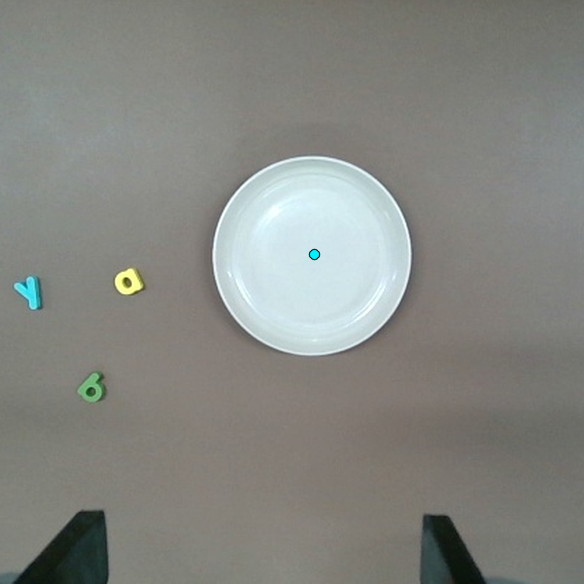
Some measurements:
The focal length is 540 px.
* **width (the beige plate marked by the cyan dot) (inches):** 7.9
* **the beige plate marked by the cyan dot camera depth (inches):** 21.9
